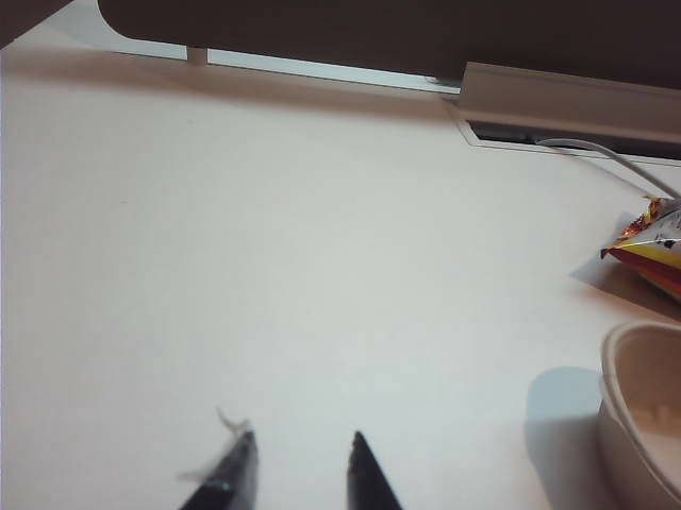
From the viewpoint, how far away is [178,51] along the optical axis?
598mm

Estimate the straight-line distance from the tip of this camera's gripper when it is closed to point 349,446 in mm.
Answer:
137

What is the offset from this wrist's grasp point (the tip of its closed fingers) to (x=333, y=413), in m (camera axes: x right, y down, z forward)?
(0.001, 0.039, 0.139)

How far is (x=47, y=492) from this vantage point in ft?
0.611

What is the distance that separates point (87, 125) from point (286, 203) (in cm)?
19.7

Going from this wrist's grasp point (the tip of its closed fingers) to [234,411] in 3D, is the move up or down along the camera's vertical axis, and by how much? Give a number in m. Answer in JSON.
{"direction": "down", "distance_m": 0.035}

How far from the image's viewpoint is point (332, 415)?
23.3 centimetres

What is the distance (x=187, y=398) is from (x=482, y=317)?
0.180 m

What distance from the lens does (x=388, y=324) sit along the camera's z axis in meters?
0.287

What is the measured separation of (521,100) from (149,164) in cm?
44.5

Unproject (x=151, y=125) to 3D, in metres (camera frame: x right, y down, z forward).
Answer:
(-0.178, -0.118, 0.437)

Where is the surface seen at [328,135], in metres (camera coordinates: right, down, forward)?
(-0.021, -0.121, 0.482)

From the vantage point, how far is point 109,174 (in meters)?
0.365

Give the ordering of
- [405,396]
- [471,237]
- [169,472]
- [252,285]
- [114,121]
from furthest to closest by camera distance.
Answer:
[114,121] > [471,237] > [252,285] > [405,396] > [169,472]

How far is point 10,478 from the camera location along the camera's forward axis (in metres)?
0.188

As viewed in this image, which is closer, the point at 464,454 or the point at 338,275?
the point at 464,454

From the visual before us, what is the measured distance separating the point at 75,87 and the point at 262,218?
0.277m

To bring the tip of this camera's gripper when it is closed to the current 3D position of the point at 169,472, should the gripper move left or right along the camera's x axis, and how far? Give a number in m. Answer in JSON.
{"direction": "left", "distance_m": 0.065}

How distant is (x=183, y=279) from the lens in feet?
0.949

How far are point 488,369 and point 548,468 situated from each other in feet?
0.192

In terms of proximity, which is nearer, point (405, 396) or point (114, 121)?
point (405, 396)

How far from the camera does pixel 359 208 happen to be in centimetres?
38.3

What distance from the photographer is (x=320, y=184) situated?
40.4 cm

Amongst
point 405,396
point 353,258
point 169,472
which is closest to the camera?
point 169,472

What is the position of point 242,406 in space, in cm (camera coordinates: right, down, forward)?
(-5.1, 7.1, 22.9)

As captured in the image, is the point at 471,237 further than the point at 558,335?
Yes

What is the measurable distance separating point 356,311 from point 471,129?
13.66 inches
